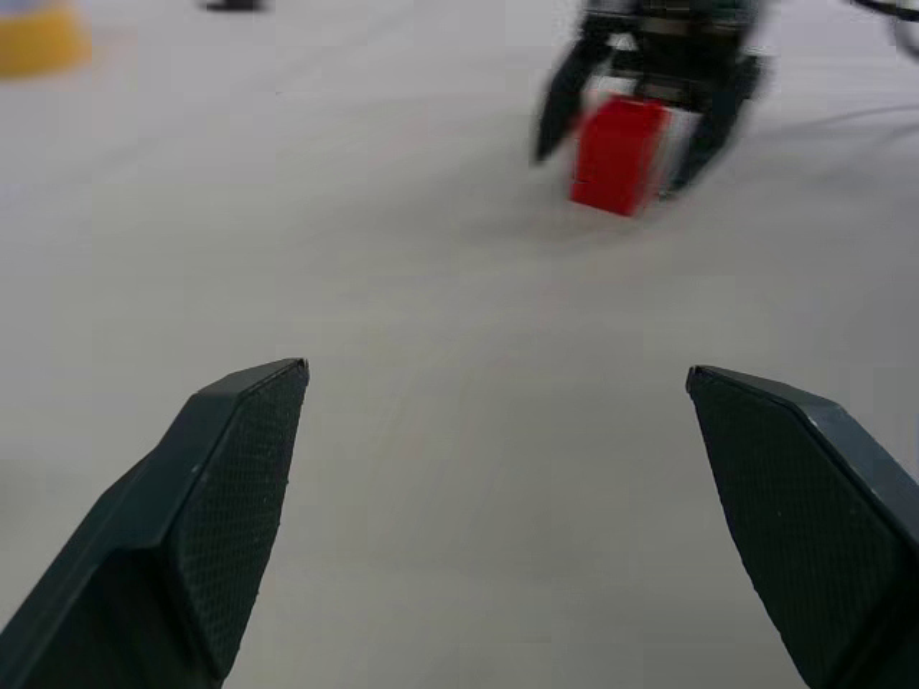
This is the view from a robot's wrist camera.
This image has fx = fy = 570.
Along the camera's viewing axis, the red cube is 25.1 centimetres out.
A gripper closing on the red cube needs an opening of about 3.6 centimetres.
